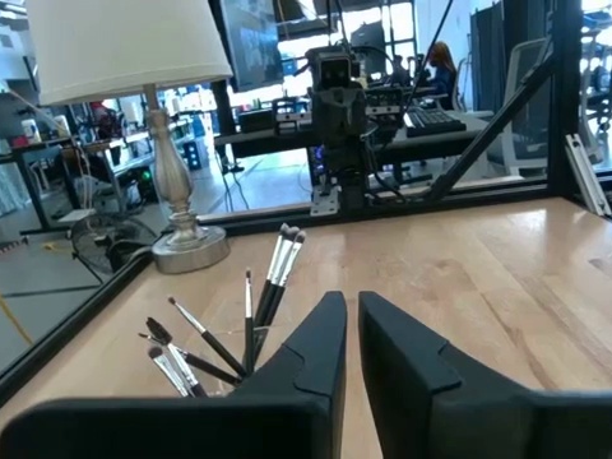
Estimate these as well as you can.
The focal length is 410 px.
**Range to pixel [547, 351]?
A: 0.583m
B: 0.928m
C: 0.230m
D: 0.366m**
D

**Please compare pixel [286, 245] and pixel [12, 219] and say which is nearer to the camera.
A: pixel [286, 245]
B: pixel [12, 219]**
A

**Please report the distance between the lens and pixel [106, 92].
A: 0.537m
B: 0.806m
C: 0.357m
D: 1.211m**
A

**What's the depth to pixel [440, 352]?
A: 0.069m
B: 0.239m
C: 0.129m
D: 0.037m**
A

